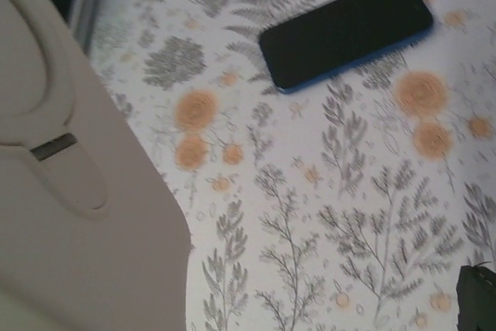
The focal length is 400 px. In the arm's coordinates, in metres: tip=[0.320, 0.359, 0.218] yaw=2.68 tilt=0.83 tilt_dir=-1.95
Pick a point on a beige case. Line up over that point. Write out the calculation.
Beige case: pixel (49, 237)
Spot straight below the gripper: (343, 307)
Error right in the image ≈ -0.042 m
Error up in the image ≈ 0.008 m
Image right, in the arm's axes = (cos(yaw), sin(yaw)) = (cos(2.68), sin(2.68)) = (-0.895, 0.445)
Image up, in the arm's axes = (-sin(yaw), cos(yaw)) = (-0.445, -0.895)
Move = error right · image right + error up · image up = -0.042 · (-0.895, 0.445) + 0.008 · (-0.445, -0.895) = (0.034, -0.026) m
Target = tip + move = (0.320, 0.359) + (0.034, -0.026) = (0.354, 0.333) m
Length of the move = √(0.034² + (-0.026)²) = 0.043 m
Lined up already (within 0.02 m)? 0.043 ≥ 0.02, so no
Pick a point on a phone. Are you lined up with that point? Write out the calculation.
Phone: pixel (375, 20)
Spot straight below the gripper: (343, 307)
Error right in the image ≈ 0.037 m
Error up in the image ≈ 0.233 m
Image right, in the arm's axes = (cos(yaw), sin(yaw)) = (cos(2.68), sin(2.68)) = (-0.895, 0.445)
Image up, in the arm's axes = (-sin(yaw), cos(yaw)) = (-0.445, -0.895)
Move = error right · image right + error up · image up = 0.037 · (-0.895, 0.445) + 0.233 · (-0.445, -0.895) = (-0.137, -0.192) m
Target = tip + move = (0.320, 0.359) + (-0.137, -0.192) = (0.183, 0.167) m
Length of the move = √((-0.137)² + (-0.192)²) = 0.236 m
Lined up (within 0.02 m)? 0.236 ≥ 0.02, so no
